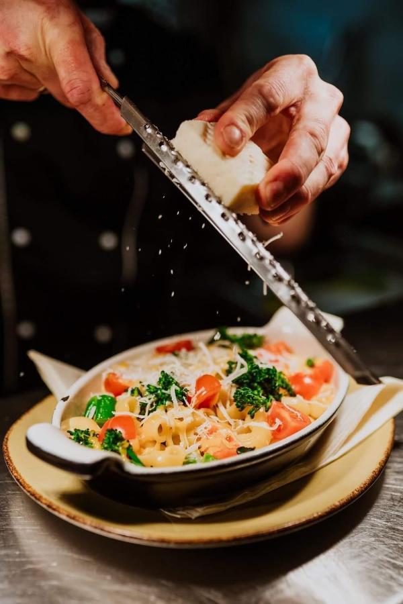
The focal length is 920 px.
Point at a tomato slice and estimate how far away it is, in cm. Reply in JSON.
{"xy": [286, 421], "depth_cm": 66.2}
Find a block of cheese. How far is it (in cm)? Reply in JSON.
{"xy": [223, 166], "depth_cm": 61.6}
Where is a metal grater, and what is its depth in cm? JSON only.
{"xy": [240, 239], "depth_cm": 59.2}
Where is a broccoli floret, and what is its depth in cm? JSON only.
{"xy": [258, 385], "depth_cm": 70.4}
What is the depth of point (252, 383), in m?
0.705
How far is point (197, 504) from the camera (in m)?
0.611
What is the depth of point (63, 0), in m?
0.690
